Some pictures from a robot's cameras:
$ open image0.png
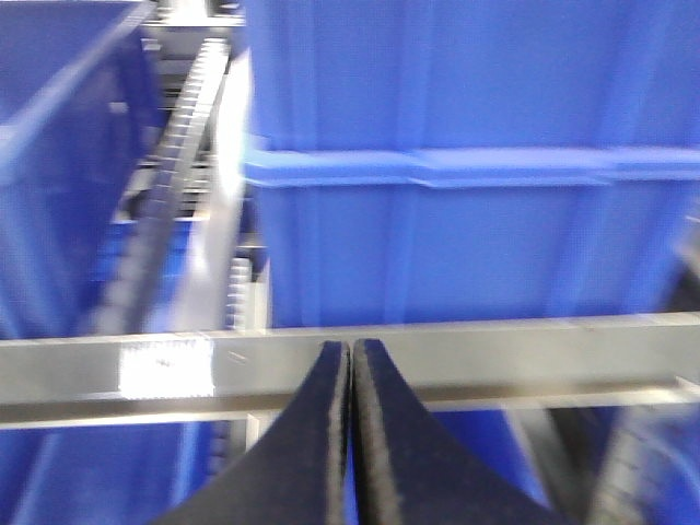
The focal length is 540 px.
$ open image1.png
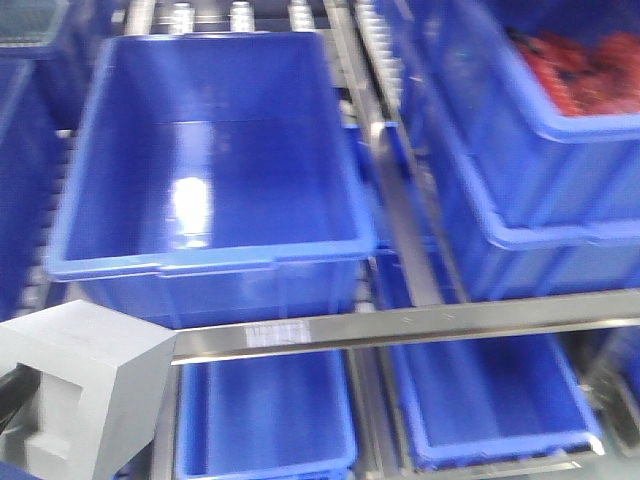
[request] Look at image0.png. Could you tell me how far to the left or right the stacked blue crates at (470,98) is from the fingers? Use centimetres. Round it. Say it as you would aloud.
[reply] Right by eight centimetres
